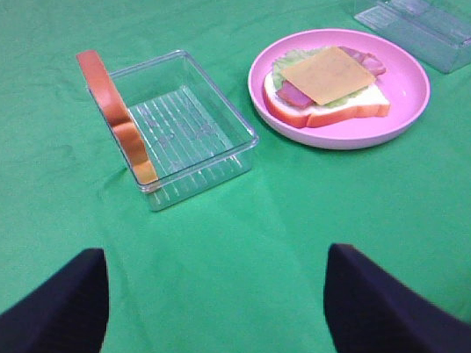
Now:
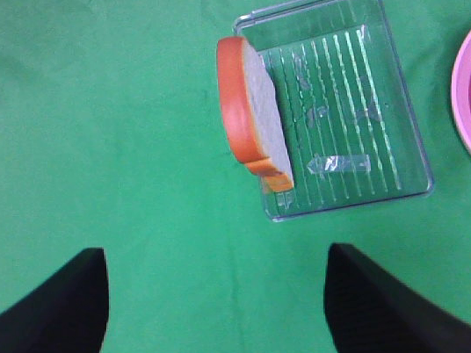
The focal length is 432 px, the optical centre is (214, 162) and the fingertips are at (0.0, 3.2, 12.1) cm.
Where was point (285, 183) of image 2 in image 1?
[151, 176]
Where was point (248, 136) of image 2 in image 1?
[116, 103]
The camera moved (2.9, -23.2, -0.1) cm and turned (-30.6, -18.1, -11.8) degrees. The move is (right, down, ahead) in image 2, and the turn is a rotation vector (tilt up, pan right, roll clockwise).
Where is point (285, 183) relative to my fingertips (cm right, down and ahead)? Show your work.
Match in image 1: (151, 176)
Lens distortion: small
Without the rotation = (151, 176) rotated by (30.6, 18.1, 11.8) degrees = (317, -76)
Disparity in y = -76 − 183 = -259 px
Pixels from centre = -76 − 162 = -238 px
Depth = (focal length × move down − pixels from centre × move ahead) ÷ disparity = (432 × (-23.2) − (-238) × (-0.1)) ÷ (-259) = (-10022.4 − 23.8) ÷ (-259) = -10046.2 ÷ (-259) = 38.8 cm
Right of the camera = (x − centre x) × depth ÷ focal length = (285 − 214) × 38.8 ÷ 432 = 6.4 cm
Down from the camera = (y − centre y) × depth ÷ focal length = (183 − 162) × 38.8 ÷ 432 = 1.9 cm
Offset = (right, down, depth) − fingertips = (6.4, 1.9, 38.8) − (0.0, 3.2, 12.1) = (6.4, -1.3, 26.7) cm
Would closing now pinch that exact spot? no
